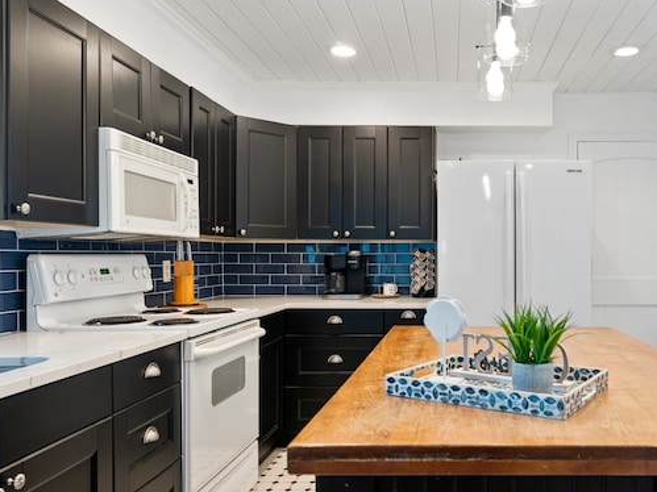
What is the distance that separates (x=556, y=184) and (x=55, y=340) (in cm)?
291

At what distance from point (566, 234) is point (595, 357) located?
76.8 inches

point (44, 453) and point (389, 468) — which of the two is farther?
point (44, 453)

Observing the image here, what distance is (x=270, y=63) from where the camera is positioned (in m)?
3.85

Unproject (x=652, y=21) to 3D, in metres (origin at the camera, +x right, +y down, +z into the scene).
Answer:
(1.62, -1.12, 3.03)

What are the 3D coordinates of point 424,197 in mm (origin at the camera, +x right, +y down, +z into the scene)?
(641, -321, 4086)

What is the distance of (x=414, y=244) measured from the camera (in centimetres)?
442

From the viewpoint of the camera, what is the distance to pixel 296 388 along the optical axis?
3.82m

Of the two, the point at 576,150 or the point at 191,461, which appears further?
the point at 576,150

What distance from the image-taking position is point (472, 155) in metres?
4.56

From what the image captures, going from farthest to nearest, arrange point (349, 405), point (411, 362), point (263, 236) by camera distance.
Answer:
point (263, 236) → point (411, 362) → point (349, 405)

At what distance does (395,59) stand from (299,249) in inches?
59.4

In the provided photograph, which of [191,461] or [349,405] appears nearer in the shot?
[349,405]

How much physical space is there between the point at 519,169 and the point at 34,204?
2.78 meters

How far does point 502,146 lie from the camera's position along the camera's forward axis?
4.55m

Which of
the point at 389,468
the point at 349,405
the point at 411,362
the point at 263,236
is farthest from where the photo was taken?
the point at 263,236

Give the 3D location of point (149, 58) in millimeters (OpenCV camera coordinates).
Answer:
(-842, -883, 2921)

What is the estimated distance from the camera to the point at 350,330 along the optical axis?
12.4 feet

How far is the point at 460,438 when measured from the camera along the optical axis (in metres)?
1.07

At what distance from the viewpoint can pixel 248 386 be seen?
3048 millimetres

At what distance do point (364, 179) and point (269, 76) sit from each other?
94cm

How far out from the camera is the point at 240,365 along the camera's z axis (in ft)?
9.55

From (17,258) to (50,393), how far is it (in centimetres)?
93
